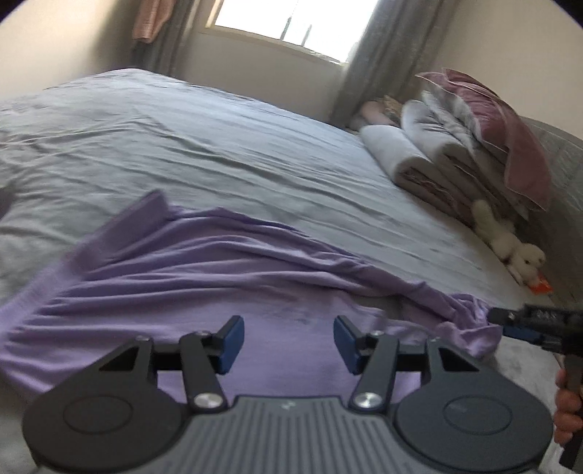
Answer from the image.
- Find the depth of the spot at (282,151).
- 59.3 cm.
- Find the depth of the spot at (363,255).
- 34.3 cm.
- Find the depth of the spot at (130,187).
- 27.7 cm.
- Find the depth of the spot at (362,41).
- 162.9 cm.
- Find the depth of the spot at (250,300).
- 21.1 cm.
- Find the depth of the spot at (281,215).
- 34.8 cm.
